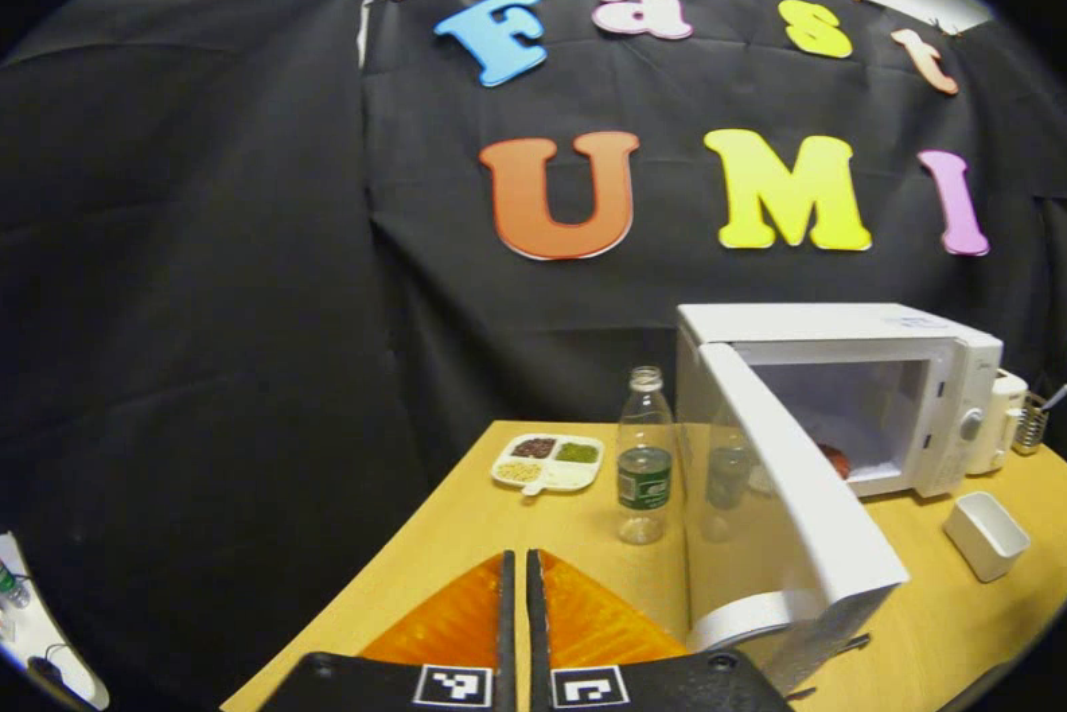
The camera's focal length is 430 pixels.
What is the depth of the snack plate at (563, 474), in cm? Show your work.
True size ≈ 15.0 cm
Edges: (493, 465), (600, 465)
Size in the image = 600 − 493 = 107 px
Depth = focal length × true size ÷ size in the image = 430 × 15.0 ÷ 107 = 60.3 cm
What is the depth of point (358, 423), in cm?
76.7
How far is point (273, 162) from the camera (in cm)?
56.7
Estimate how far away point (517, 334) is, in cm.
80.6
